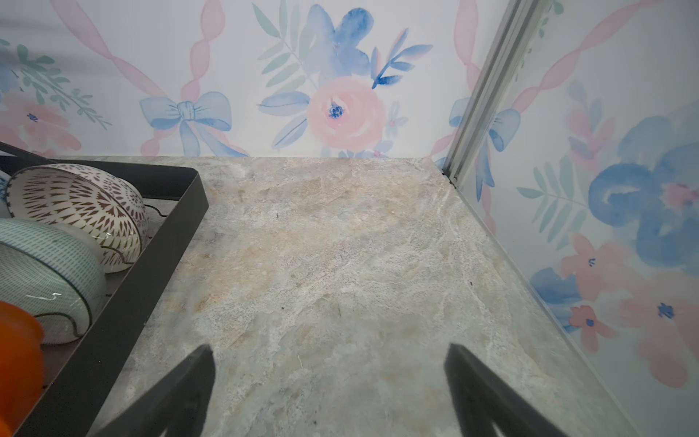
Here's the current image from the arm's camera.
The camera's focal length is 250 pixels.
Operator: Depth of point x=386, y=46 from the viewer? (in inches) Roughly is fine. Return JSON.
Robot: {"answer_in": 15}
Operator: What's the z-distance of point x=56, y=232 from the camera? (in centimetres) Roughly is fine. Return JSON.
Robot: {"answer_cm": 18}
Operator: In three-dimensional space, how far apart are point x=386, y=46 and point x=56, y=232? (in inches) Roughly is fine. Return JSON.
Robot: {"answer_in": 17}
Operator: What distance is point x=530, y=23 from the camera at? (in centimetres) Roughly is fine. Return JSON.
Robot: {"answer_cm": 35}
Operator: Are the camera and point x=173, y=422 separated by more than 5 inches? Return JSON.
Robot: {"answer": false}
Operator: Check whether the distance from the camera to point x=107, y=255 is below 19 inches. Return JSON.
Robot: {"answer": true}
